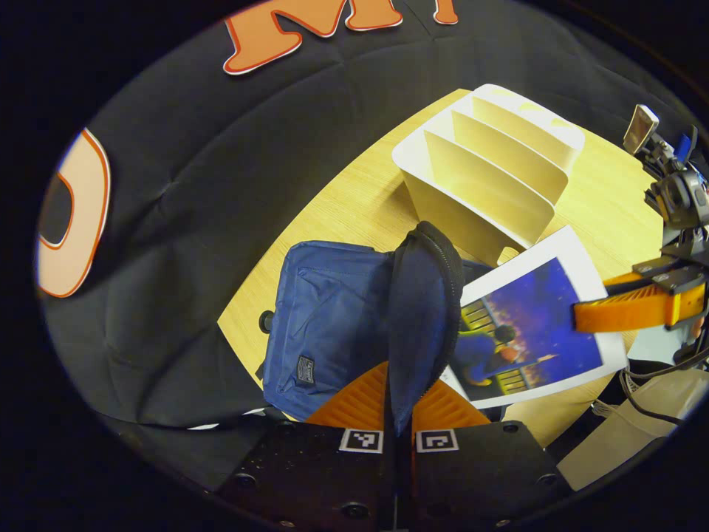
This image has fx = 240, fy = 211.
the shelf at pixel (487, 171) → point (222, 273) length (inches):
21.7
depth to the shelf at pixel (487, 171) (inches):
10.6
closest between point (518, 194) and the table at pixel (361, 207):
point (518, 194)
range the bag at pixel (331, 318) to the table at pixel (361, 207) (inches):
11.4
